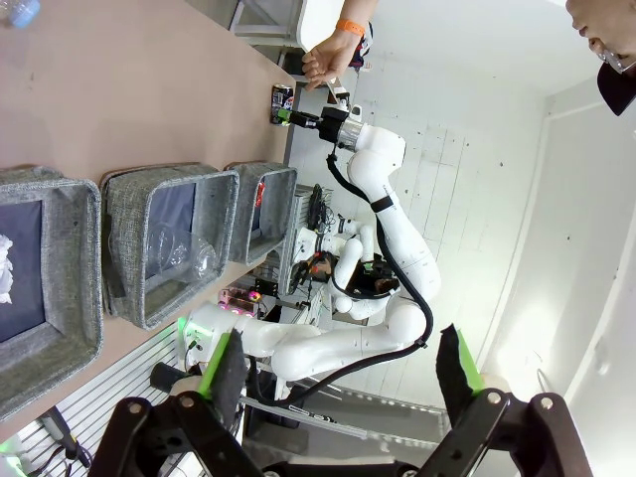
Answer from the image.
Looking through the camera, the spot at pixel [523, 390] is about 254 cm away.
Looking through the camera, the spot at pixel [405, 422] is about 389 cm away.
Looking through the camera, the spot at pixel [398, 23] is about 231 cm away.
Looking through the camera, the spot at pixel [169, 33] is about 46 cm away.
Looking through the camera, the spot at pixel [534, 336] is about 261 cm away.
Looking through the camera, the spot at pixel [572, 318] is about 208 cm away.
